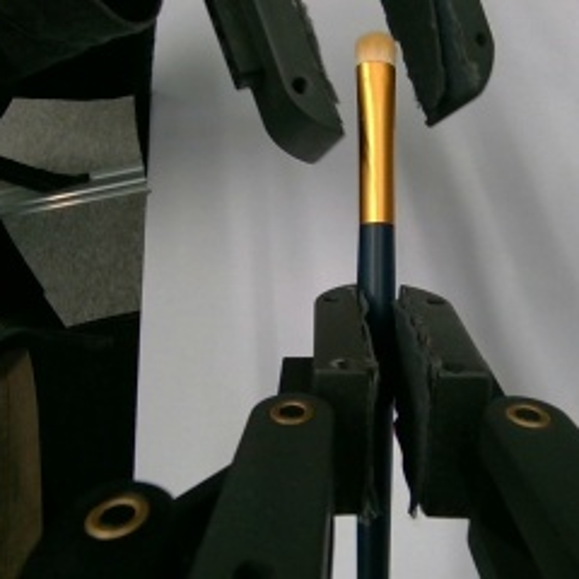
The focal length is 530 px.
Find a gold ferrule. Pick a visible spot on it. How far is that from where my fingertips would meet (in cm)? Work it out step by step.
Where the fingertips would meet: at (366, 320), depth ≈ 11.2 cm
Gold ferrule: at (377, 75), depth ≈ 9.2 cm
Forward = object depth − fingertip depth = 9.2 − 11.2 = -2.0 cm
Right of the fingertips ≈ 0.0 cm
Down from the fingertips ≈ -4.4 cm
Total distance = √(forward² + right² + down²) = √((-2.0)² + 0.0² + (-4.4)²) = 4.8 cm
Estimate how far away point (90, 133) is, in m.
1.297
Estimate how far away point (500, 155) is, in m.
0.261
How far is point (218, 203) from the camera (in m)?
0.271
